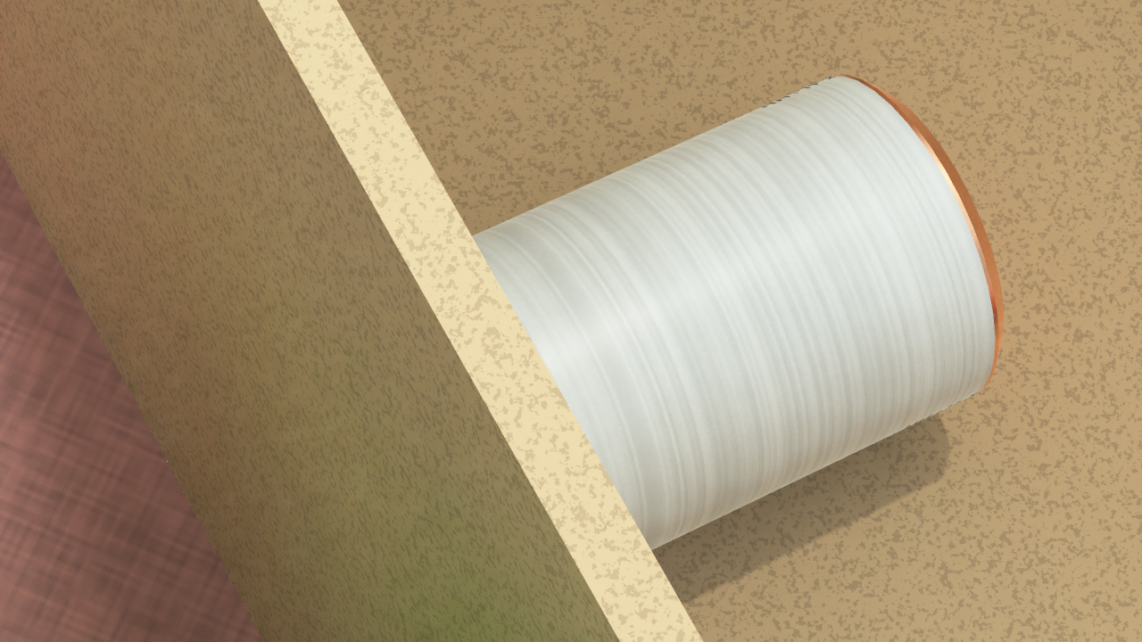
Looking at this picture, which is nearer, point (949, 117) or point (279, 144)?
point (279, 144)

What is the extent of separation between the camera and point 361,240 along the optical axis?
66.7 cm

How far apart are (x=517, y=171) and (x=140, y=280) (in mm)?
113

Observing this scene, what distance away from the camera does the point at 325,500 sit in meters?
0.759

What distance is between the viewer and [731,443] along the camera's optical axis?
2.689 feet

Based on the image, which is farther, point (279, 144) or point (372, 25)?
point (372, 25)

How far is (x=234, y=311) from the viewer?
762 mm

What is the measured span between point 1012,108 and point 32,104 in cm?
22.7

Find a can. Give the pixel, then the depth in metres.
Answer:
(757,300), 0.817 metres

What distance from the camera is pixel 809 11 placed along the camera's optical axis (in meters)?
0.927

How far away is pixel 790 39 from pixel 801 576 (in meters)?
0.128

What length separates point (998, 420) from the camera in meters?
0.895

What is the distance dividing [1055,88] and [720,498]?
0.509 feet

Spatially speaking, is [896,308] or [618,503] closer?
[618,503]

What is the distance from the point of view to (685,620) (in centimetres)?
63.3

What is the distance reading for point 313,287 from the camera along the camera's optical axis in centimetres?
70.5

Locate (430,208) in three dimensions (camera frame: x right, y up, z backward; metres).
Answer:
(-0.022, 0.018, -0.654)

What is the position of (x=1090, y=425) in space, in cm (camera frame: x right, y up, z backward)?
(11.4, -2.3, -89.7)
